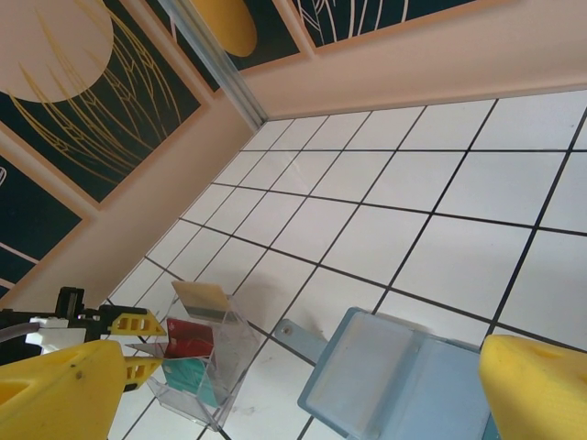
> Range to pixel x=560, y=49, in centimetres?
~40.8 centimetres.
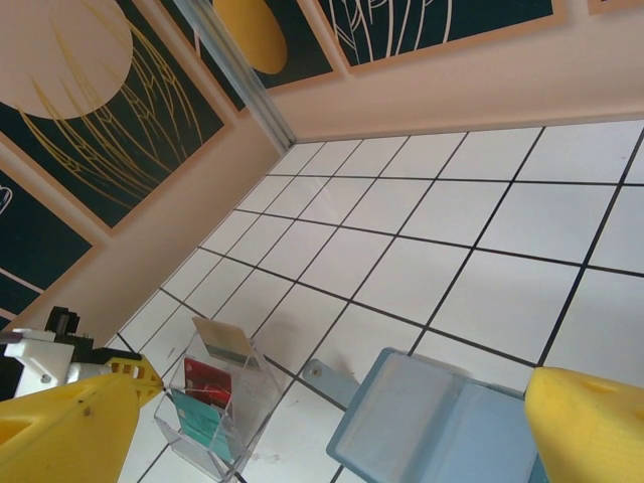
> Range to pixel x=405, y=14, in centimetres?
~51.8 centimetres.
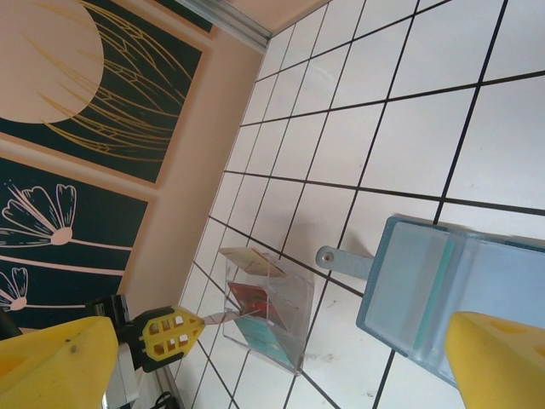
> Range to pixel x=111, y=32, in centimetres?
~64.9 centimetres.
